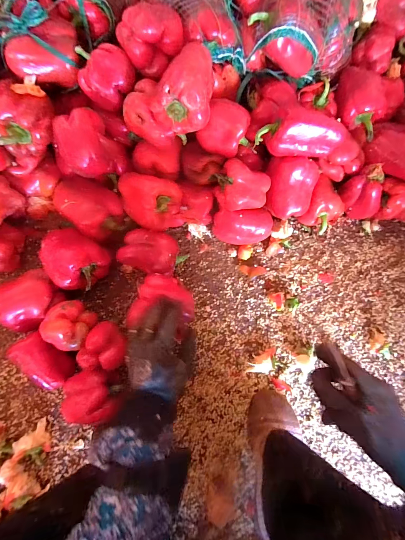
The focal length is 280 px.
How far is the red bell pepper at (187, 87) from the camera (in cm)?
41.0
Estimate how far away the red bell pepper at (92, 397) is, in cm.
49.9
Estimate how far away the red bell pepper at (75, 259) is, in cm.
52.0
